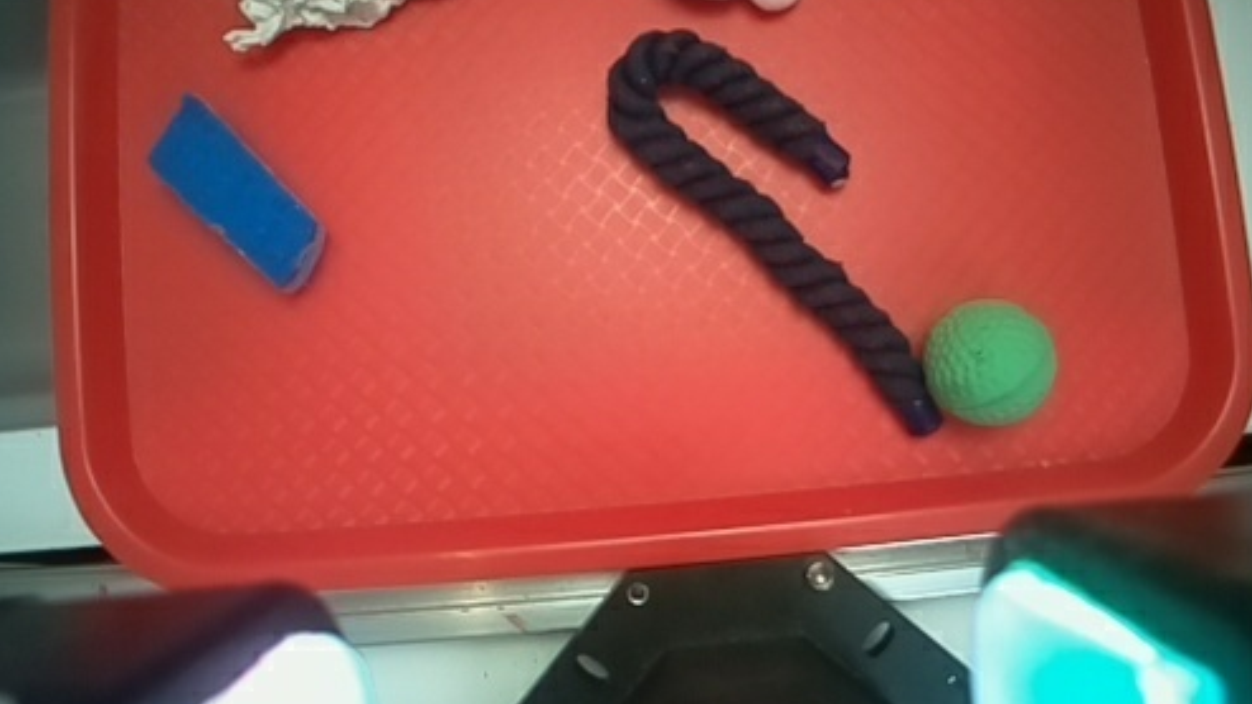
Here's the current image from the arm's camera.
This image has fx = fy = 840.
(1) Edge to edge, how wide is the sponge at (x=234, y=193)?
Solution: Roughly 2.7 centimetres.
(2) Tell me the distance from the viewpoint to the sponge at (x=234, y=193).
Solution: About 27.0 centimetres from the camera.
